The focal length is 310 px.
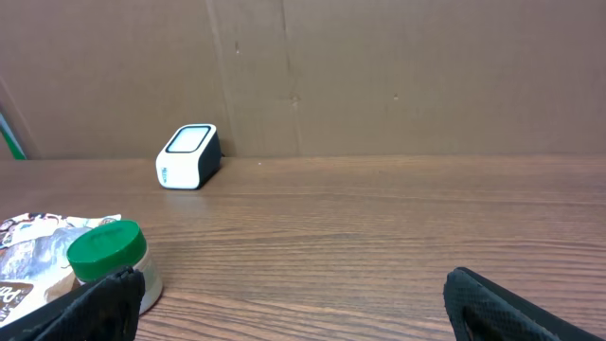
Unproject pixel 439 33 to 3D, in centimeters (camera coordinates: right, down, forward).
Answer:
(23.0, -22.3, 50.3)

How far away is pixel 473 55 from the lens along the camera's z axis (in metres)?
0.505

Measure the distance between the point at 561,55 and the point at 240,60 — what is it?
0.540m

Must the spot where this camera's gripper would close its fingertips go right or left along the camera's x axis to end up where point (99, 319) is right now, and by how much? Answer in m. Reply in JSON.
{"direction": "left", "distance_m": 0.047}

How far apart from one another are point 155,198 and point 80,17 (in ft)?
1.418

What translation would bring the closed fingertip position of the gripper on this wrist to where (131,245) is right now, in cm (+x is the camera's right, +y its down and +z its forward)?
(-16.4, 4.0, 20.2)

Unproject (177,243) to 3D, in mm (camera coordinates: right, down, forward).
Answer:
(-170, 104, 425)

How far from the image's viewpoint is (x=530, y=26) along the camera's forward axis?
47.1 centimetres

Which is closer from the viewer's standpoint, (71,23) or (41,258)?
(41,258)

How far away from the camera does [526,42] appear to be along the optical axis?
48.1cm

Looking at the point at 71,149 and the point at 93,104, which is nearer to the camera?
the point at 93,104

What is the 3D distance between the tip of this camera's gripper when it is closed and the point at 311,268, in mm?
274

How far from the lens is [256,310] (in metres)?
0.312

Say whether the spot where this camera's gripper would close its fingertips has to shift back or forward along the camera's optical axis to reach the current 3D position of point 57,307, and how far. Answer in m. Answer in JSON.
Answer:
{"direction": "back", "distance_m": 0.028}

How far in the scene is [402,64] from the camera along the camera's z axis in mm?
536

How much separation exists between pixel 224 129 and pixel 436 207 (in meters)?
0.454

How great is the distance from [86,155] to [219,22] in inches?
21.67

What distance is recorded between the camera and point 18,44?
71.4 centimetres

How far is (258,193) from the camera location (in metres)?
0.529

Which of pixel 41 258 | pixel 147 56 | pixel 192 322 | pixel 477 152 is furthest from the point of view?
pixel 147 56

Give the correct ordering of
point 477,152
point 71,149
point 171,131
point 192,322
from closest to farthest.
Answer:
point 192,322, point 477,152, point 171,131, point 71,149

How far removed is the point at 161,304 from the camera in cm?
33.0

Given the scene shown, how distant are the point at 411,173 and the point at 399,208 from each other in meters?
0.115

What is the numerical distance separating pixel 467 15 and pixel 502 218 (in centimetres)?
31.9

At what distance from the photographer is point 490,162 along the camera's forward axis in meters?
0.544

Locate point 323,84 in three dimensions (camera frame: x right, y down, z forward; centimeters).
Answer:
(4.4, -16.0, 58.3)
